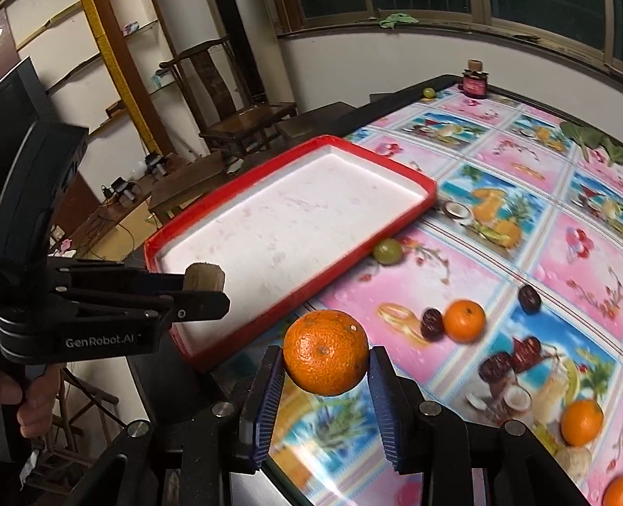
Between point <149, 118> and point <514, 102>, the one that lies farther from the camera is point <149, 118>.
A string stretched from point <149, 118> to point <514, 102> would measure 197.1 cm.
As far as I can tell, point <135, 115> is 152.3 cm from the camera.
Point <123, 217> sits deeper in the scene than point <432, 161>, by 105.0 cm.
Of the two, point <380, 343> and point <316, 222>, the farther is point <316, 222>.
